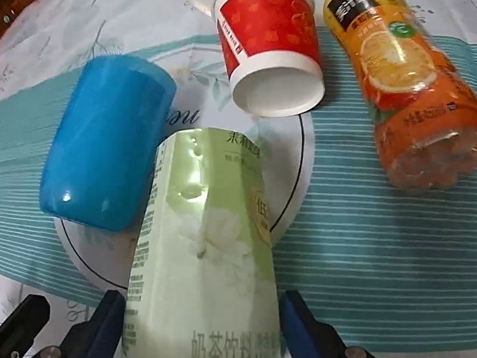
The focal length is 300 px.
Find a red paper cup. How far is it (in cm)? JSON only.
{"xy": [268, 45], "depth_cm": 12.8}
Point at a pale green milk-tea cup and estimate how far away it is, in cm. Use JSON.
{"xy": [201, 271], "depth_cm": 10.0}
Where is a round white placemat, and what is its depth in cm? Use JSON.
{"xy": [290, 170], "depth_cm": 16.3}
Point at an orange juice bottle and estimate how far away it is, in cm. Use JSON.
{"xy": [408, 78], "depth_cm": 9.4}
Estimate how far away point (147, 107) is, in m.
0.162
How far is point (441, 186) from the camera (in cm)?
12.2
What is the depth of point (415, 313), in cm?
11.8
